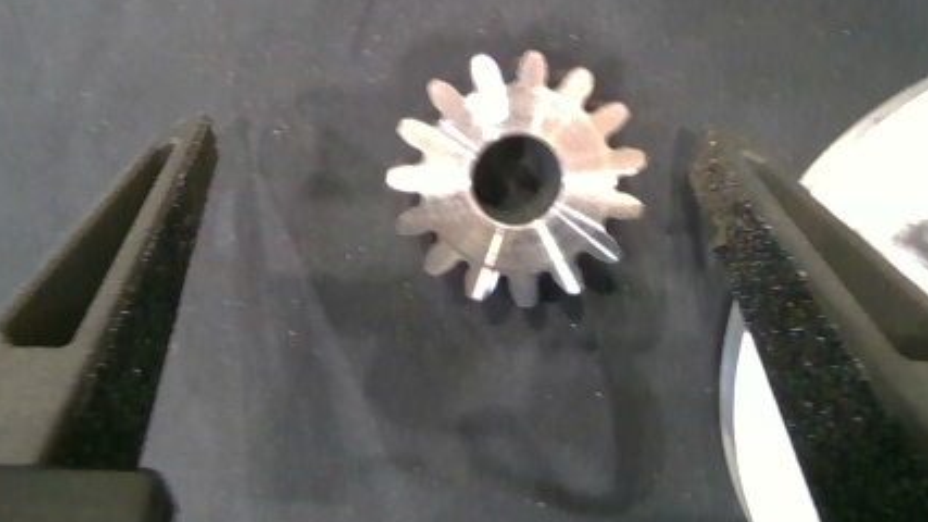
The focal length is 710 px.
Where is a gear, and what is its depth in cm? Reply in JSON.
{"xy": [513, 177], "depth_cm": 13.5}
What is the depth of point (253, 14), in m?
0.142
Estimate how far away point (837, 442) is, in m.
0.082
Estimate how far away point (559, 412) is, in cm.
14.7
